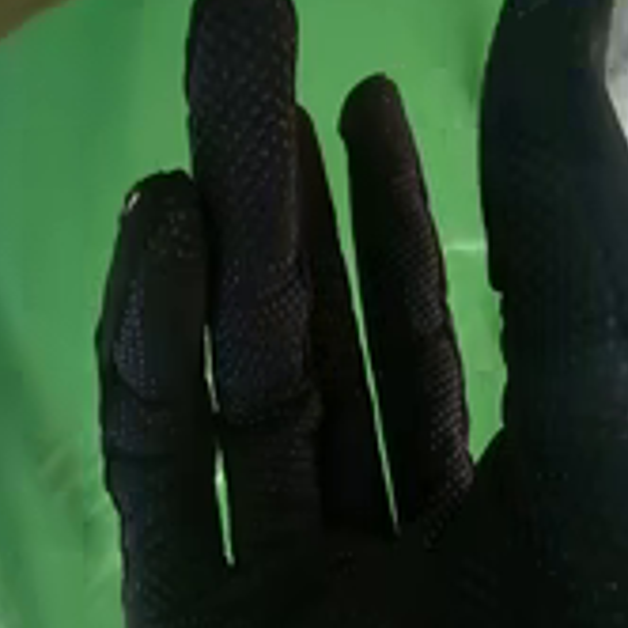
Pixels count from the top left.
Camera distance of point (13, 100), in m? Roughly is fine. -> 0.36
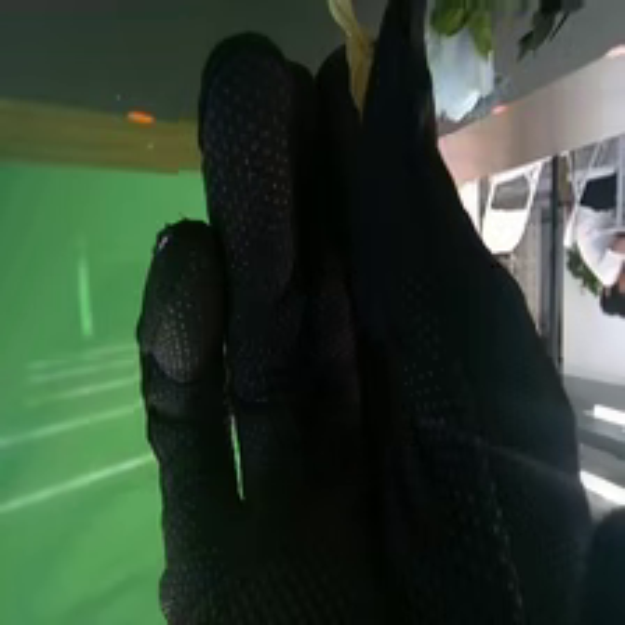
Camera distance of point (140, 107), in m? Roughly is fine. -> 0.25
